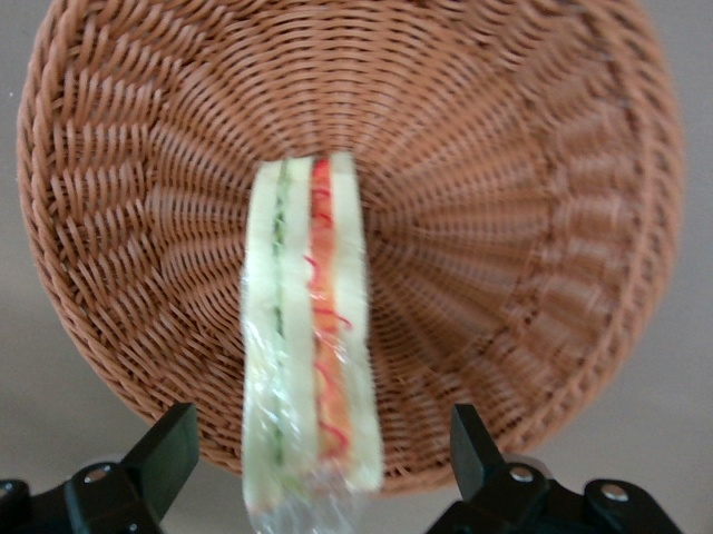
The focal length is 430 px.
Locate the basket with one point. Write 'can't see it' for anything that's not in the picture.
column 524, row 223
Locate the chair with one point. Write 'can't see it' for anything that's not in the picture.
can't see it
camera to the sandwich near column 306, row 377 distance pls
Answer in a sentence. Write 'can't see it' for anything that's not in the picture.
It's roughly 160 millimeters from the lens.
